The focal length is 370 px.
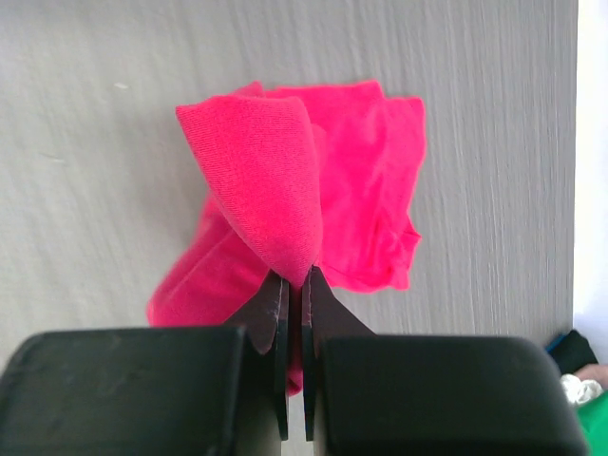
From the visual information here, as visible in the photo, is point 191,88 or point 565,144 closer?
point 191,88

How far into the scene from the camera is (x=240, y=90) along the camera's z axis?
30.1 centimetres

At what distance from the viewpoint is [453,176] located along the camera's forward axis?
41.1 cm

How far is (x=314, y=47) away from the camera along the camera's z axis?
321 mm

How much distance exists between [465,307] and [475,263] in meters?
0.06

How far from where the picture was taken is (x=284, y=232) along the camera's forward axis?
0.410ft

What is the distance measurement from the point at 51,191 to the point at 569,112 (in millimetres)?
573

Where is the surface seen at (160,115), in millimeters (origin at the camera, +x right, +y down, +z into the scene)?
(-111, -86, 282)

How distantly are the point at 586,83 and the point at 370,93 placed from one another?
339 millimetres

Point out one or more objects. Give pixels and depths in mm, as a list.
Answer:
- cloth (275,199): 124 mm

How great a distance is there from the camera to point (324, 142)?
32.2 cm

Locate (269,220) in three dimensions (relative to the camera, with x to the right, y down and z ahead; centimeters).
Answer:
(-1.2, -0.2, 12.4)

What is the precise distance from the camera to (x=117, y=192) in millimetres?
280

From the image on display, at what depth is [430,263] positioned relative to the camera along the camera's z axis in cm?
42.0

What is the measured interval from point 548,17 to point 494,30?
90 millimetres

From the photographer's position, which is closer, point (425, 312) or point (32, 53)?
point (32, 53)

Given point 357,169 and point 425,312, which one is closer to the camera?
point 357,169

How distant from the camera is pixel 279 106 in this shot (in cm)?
12.1
